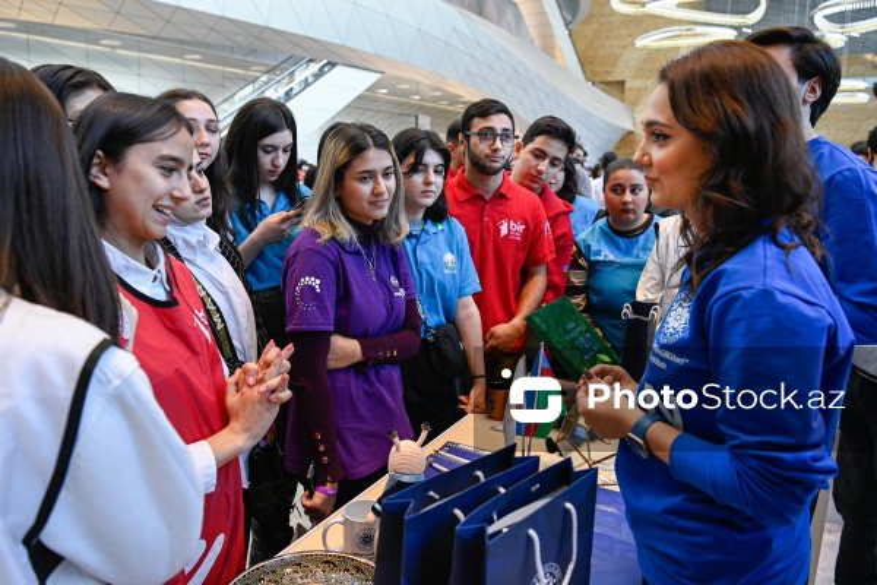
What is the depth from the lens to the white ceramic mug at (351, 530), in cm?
130.2
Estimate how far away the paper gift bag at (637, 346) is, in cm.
166.9
